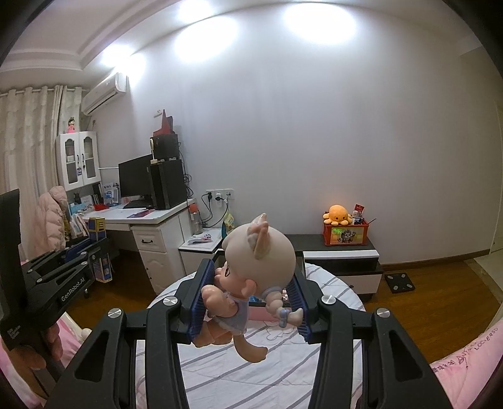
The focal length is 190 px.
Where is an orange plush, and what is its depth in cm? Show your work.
Position in the image: (338, 215)
Endpoints: (337, 204), (338, 225)
Size in the image = sqrt((338 - 337)**2 + (225 - 204)**2) = 21 px
Real size ~ 14.0 cm
Distance from the camera = focal length * real size / size in the image = 190 * 14.0 / 21 = 126.7 cm
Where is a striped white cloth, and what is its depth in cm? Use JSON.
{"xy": [219, 379], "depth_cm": 25.0}
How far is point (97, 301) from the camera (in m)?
1.321
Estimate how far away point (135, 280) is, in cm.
169.5
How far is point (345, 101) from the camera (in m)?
1.132
